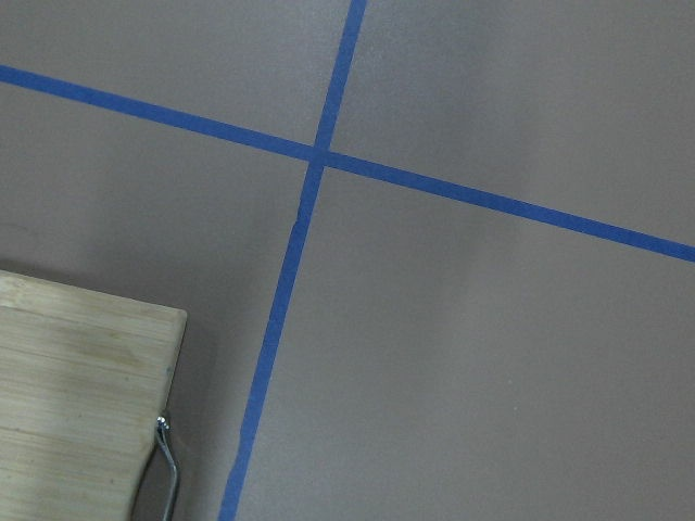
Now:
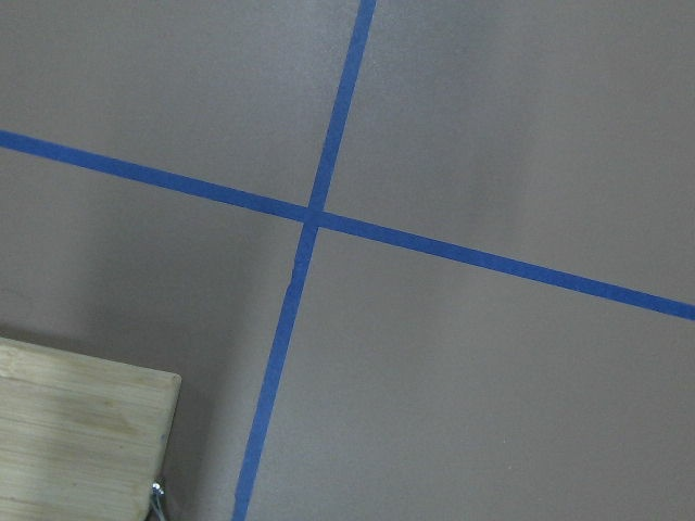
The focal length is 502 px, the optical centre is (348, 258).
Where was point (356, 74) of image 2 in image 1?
[362, 15]
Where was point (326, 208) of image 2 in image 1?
[331, 148]
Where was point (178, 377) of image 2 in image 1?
[184, 312]
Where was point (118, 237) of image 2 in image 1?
[125, 174]
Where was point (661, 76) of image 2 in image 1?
[666, 20]
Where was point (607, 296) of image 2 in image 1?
[613, 238]
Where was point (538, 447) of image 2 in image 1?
[544, 389]
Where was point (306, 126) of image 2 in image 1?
[312, 66]
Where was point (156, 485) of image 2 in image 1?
[162, 419]
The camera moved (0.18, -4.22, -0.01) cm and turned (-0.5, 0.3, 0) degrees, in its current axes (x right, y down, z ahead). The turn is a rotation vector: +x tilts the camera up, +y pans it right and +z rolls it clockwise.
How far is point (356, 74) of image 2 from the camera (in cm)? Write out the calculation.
Same point in image 1: (362, 15)
Lens distortion: small
Corrected for the turn = (362, 15) rotated by (0.5, -0.3, 0) degrees = (359, 10)
Shift in y = 10 − 74 = -64 px
Pixels from centre = 10 − 258 = -248 px
Depth = (focal length × move down − pixels from centre × move ahead) ÷ shift = (502 × (-4.22) − (-248) × (-0.01)) ÷ (-64) = (-2118.44 − 2.48) ÷ (-64) = -2120.92 ÷ (-64) = 33.1 cm
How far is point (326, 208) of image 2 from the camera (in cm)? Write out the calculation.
Same point in image 1: (331, 148)
Lens distortion: small
Corrected for the turn = (331, 148) rotated by (0.5, -0.3, 0) degrees = (328, 143)
Shift in y = 143 − 208 = -65 px
Pixels from centre = 143 − 258 = -115 px
Depth = (focal length × move down − pixels from centre × move ahead) ÷ shift = (502 × (-4.22) − (-115) × (-0.01)) ÷ (-65) = (-2118.44 − 1.15) ÷ (-65) = -2119.59 ÷ (-65) = 32.6 cm
